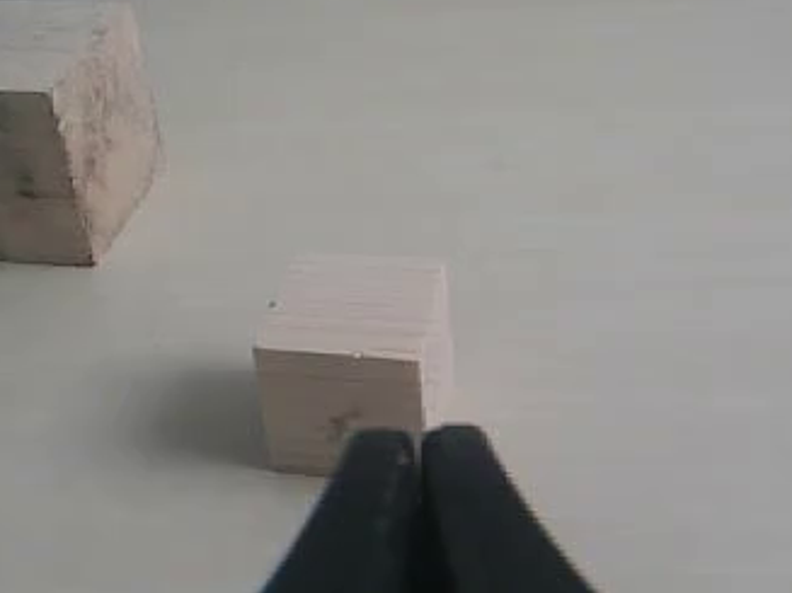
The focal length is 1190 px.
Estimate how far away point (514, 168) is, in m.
0.50
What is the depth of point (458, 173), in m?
0.50
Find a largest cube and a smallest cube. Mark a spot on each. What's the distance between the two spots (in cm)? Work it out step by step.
Largest cube: at (10, 122), depth: about 43.5 cm
Smallest cube: at (349, 352), depth: about 33.9 cm
Difference in the image plane: about 14.5 cm
Depth difference = 43.5 - 33.9 = 9.6 cm
Straight-line distance = sqrt(difference in the image plane^2 + depth difference^2) = sqrt(14.5^2 + 9.6^2) = 17.4 cm
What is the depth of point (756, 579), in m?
0.33
